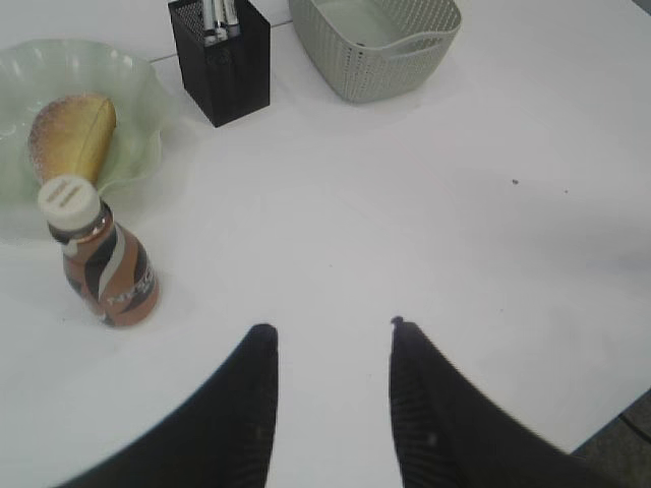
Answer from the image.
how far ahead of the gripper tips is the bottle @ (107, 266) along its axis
0.21 metres

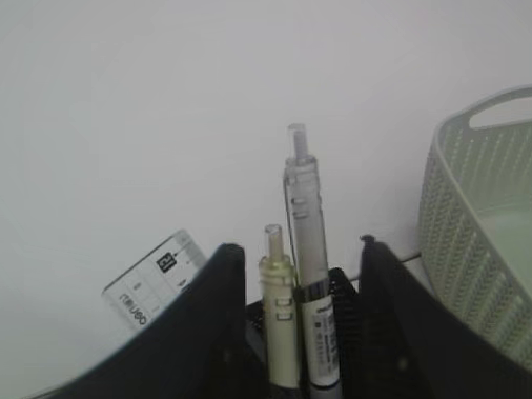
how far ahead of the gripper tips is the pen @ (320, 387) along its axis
0.03 metres

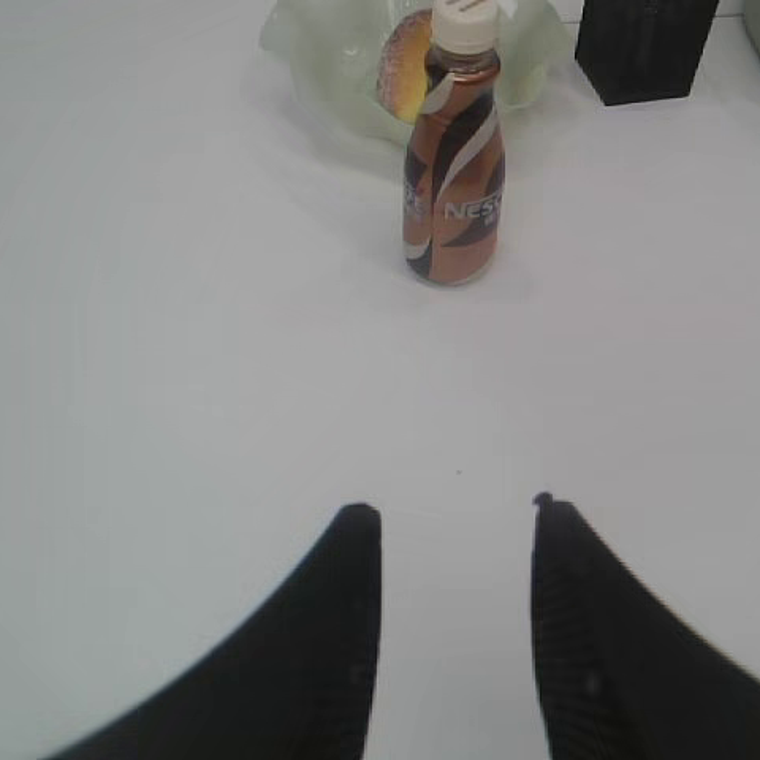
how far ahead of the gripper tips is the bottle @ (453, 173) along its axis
0.32 metres

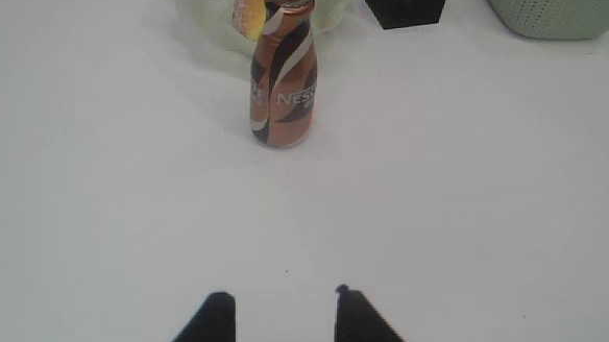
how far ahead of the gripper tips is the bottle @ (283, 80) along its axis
0.32 metres

